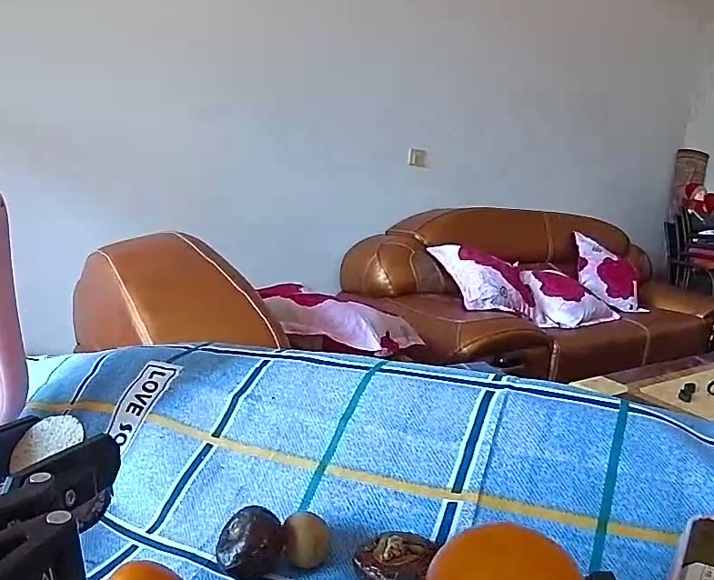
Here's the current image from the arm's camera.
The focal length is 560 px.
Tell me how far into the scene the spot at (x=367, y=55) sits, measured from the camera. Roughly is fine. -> 255 cm.
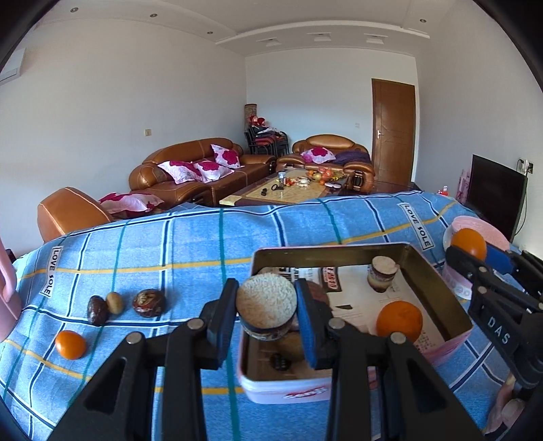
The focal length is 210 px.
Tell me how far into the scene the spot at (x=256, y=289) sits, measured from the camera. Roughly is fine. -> 11 cm.
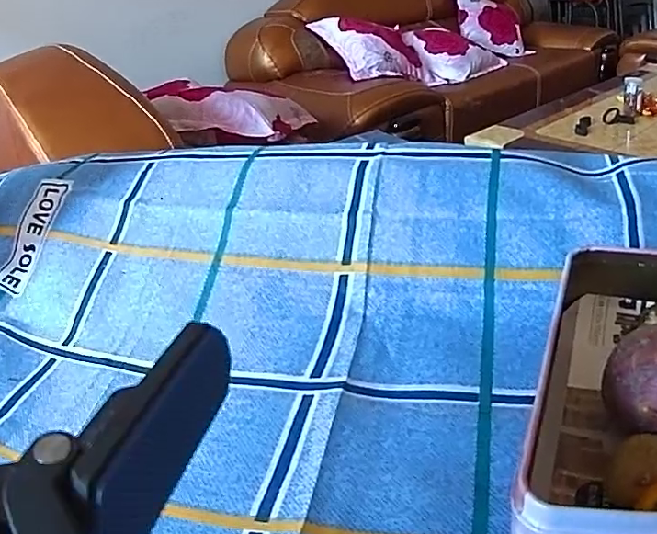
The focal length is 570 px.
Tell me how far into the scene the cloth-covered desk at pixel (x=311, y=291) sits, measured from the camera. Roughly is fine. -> 31 cm.
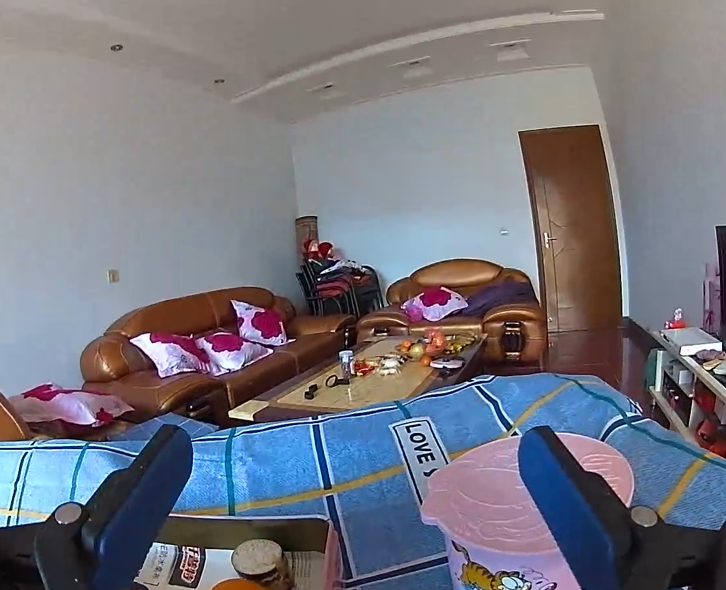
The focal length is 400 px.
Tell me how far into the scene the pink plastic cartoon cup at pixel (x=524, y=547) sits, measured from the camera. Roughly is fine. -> 12 cm.
